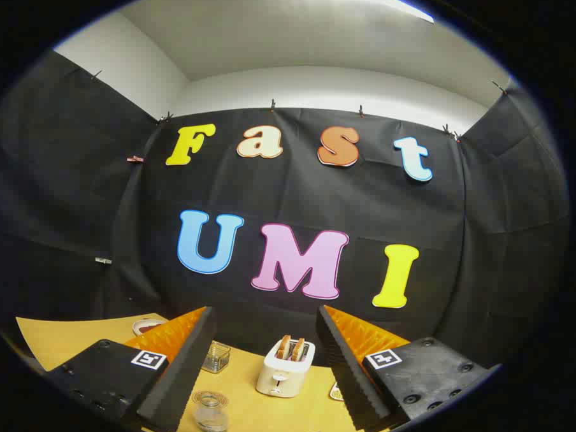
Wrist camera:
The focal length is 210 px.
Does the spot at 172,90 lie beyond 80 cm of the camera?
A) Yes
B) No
A
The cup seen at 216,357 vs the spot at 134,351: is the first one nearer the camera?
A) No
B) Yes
A
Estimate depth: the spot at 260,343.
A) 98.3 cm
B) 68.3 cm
B
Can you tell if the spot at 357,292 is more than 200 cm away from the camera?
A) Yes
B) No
B
